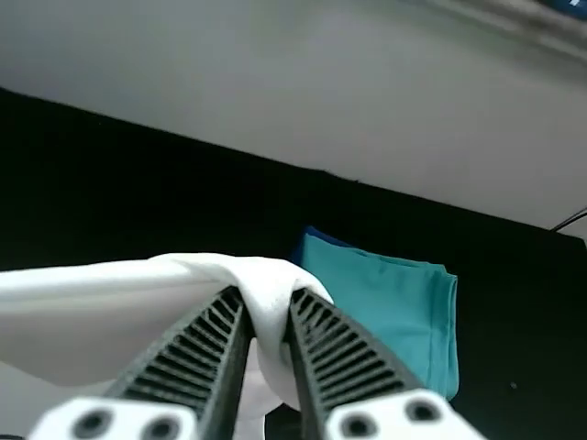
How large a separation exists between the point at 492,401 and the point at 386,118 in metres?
0.317

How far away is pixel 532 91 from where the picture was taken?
16.25 inches

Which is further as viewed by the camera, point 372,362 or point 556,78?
point 556,78

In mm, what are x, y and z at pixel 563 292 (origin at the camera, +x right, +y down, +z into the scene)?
(332, 93, 531)

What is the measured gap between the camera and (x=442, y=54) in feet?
1.281

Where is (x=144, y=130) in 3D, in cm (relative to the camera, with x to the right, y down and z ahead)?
(-19.6, -11.0, 50.9)

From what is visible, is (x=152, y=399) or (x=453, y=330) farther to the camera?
(x=453, y=330)

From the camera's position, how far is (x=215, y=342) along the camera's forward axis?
0.329 feet

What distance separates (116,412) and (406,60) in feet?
1.313

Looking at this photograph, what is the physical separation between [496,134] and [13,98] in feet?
1.832

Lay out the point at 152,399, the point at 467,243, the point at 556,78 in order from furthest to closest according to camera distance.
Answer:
1. the point at 467,243
2. the point at 556,78
3. the point at 152,399

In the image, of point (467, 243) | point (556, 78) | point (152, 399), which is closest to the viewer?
point (152, 399)

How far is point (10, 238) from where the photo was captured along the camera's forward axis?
39.2cm

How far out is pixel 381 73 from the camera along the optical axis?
0.415 metres

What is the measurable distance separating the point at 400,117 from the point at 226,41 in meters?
0.200

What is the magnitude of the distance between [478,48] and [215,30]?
0.246 meters

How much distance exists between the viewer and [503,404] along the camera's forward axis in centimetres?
42.2

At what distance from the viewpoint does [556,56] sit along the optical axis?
0.377m

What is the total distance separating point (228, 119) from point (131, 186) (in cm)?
13.4

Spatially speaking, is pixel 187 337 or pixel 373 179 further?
pixel 373 179

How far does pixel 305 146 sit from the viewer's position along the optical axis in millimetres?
511

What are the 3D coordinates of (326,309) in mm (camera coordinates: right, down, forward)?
(6, 24, 111)

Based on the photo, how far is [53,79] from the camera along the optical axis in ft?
1.536
